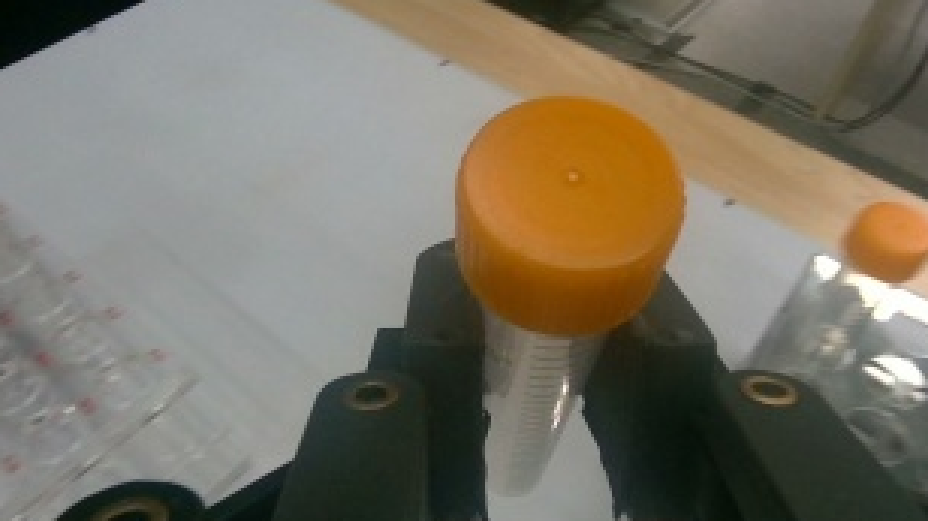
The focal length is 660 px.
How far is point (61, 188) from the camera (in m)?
0.344
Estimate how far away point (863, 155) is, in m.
1.471
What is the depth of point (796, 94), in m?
1.599
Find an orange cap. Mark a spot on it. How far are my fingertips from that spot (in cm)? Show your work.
Where the fingertips would meet: at (536, 339), depth ~ 11.2 cm
Orange cap: at (890, 239), depth ~ 17.1 cm
Ahead = object depth - fingertip depth = 17.1 - 11.2 = 5.9 cm
Right of the fingertips ~ 9.8 cm
Down from the fingertips ~ -2.3 cm
Straight-line distance = sqrt(ahead**2 + right**2 + down**2) = sqrt(5.9**2 + 9.8**2 + (-2.3)**2) = 11.7 cm
